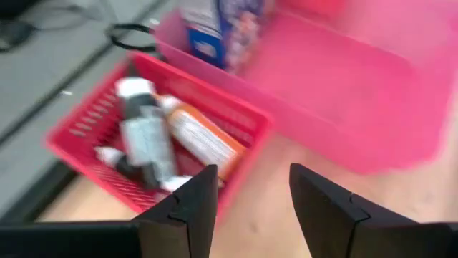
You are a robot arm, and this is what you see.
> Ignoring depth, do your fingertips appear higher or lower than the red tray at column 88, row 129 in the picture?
lower
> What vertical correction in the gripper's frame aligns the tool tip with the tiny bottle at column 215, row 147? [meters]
down by 0.025
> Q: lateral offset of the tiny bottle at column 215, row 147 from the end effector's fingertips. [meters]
left by 0.023
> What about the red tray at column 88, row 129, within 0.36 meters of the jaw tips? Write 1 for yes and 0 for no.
1
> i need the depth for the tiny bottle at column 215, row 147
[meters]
0.197
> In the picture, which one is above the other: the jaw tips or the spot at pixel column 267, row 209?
the jaw tips
